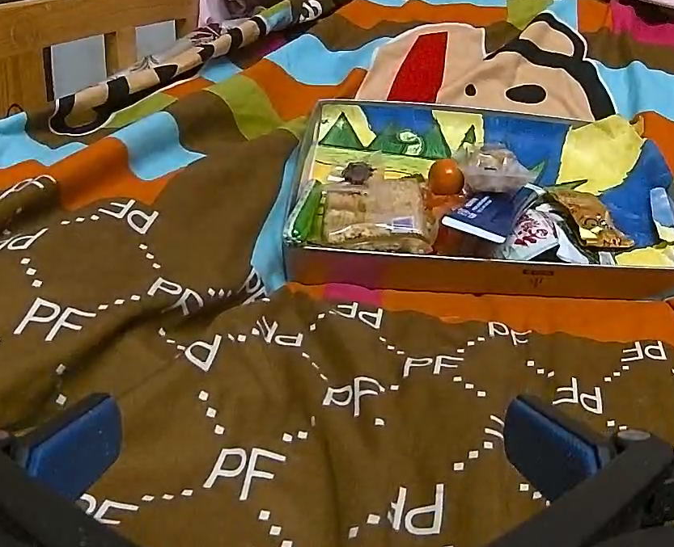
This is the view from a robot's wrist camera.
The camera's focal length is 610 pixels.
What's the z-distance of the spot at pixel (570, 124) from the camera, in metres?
~0.59m.
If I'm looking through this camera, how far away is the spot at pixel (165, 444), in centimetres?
~26cm.
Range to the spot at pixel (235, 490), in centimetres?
~25cm.
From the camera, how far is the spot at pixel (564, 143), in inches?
~23in.
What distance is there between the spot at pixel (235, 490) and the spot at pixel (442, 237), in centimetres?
~24cm.
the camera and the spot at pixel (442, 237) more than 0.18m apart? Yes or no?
Yes.
